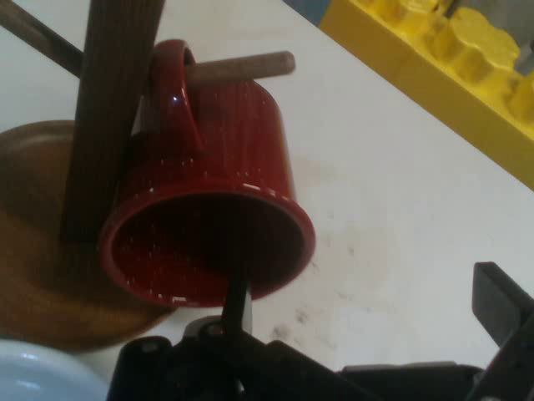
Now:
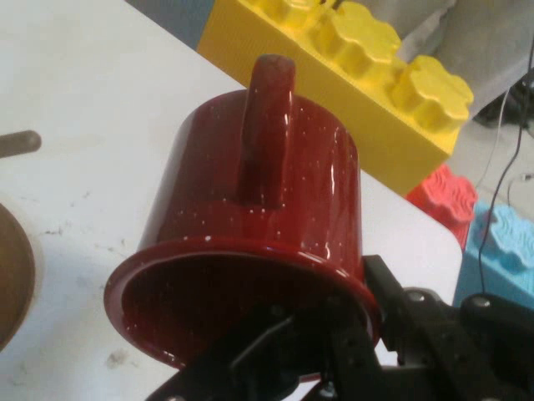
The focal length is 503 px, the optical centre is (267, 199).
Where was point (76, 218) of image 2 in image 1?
hidden
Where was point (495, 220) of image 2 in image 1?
out of view
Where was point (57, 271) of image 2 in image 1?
hidden
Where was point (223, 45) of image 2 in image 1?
hidden
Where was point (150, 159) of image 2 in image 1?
[298, 137]
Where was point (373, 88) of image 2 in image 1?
[490, 97]
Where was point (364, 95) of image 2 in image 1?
[481, 103]
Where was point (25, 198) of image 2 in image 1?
hidden
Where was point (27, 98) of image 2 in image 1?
hidden
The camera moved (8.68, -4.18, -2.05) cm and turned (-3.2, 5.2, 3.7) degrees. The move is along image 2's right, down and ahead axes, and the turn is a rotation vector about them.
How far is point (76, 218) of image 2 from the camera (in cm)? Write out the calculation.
Same point in image 1: hidden, so can't triangulate
Depth ≈ 39.2 cm
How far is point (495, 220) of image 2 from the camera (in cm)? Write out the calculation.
Same point in image 1: out of view, so can't triangulate
Depth ≈ 93.5 cm
